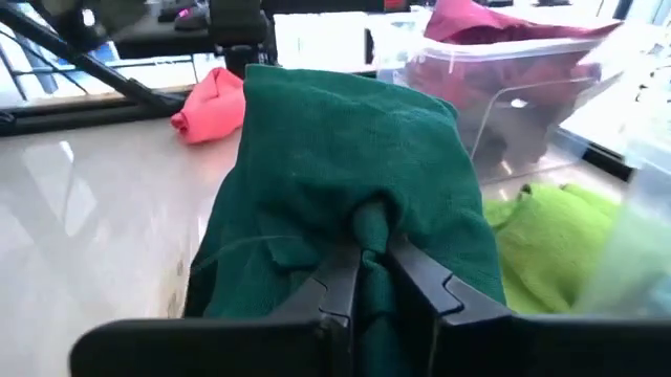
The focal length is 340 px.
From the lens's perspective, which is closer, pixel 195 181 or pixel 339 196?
pixel 339 196

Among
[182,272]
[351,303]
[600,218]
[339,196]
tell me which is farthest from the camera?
[182,272]

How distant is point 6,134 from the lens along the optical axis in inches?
20.24

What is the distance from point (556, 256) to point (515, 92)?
175 millimetres

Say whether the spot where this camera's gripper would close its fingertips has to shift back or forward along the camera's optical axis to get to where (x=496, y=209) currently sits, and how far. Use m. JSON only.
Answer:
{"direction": "forward", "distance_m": 0.183}

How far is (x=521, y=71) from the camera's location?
0.304 metres

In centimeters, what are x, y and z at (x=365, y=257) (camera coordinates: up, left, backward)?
(-1.8, -0.7, -8.9)

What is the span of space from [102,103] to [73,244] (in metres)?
0.344

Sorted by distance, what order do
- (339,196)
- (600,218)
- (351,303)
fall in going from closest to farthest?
1. (351,303)
2. (339,196)
3. (600,218)

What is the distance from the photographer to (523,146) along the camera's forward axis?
36.6 cm

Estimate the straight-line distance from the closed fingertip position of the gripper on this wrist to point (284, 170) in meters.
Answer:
0.037

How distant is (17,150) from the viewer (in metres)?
0.490

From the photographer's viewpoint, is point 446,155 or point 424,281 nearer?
point 424,281

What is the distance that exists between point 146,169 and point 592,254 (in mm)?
470

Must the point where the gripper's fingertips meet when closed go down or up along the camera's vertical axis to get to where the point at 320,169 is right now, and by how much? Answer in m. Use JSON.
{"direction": "up", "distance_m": 0.025}

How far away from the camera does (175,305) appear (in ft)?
0.843

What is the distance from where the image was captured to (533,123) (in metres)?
0.350

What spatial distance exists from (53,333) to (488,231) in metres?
0.294

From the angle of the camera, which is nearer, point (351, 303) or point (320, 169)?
point (351, 303)

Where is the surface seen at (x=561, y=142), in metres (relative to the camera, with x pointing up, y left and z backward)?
(0.054, -0.257, -0.388)

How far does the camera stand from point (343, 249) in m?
0.091

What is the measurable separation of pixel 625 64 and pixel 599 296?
28.7 cm

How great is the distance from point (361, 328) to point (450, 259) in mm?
40

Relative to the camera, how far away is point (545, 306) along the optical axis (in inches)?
8.81

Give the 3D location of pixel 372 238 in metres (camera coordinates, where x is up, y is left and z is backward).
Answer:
(-0.013, -0.009, -0.092)

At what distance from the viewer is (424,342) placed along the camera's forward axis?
66 mm

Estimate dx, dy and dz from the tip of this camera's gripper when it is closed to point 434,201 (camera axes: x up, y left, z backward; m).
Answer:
(0.015, -0.021, -0.002)
